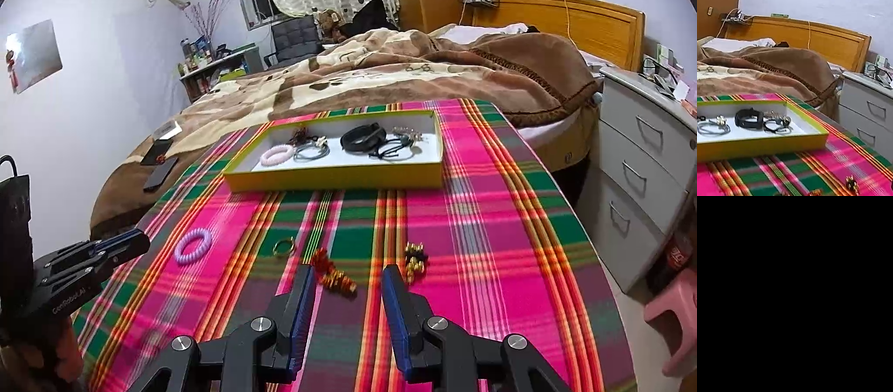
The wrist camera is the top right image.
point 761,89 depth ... 0.8 m
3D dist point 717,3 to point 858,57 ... 1.5 m
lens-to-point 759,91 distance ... 0.8 m
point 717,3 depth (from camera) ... 2.0 m
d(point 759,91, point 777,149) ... 0.5 m
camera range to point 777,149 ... 0.3 m
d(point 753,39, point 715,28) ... 0.5 m
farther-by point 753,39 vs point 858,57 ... 0.6 m
